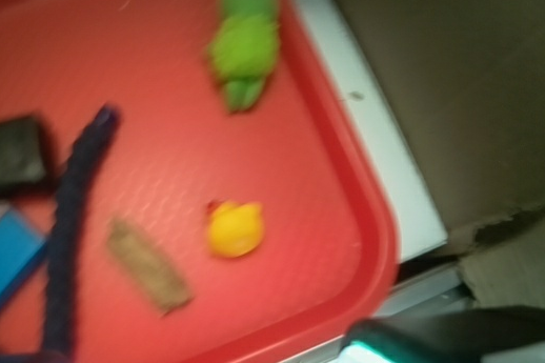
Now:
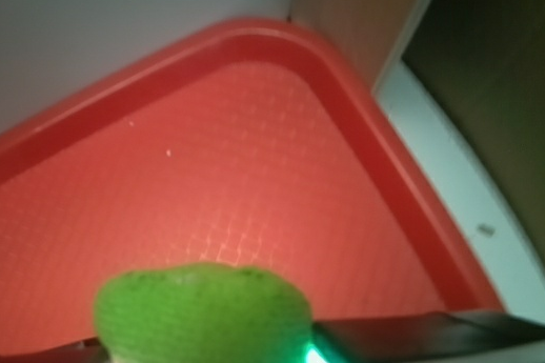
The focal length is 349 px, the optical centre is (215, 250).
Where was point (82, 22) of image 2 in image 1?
out of view
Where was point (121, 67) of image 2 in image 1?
out of view
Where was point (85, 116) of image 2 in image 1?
out of view
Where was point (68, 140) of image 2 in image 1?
out of view
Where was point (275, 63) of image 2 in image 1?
out of view
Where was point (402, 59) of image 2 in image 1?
out of view
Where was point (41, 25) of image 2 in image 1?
out of view
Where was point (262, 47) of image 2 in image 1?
out of view
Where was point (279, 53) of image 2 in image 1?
out of view
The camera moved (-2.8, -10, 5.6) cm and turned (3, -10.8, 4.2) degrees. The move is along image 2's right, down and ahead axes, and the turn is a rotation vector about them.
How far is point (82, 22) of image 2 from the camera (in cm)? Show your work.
Same point in image 1: out of view, so can't triangulate
Depth ≈ 16.2 cm
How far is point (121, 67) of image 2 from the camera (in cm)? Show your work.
Same point in image 1: out of view, so can't triangulate
Depth ≈ 19.4 cm
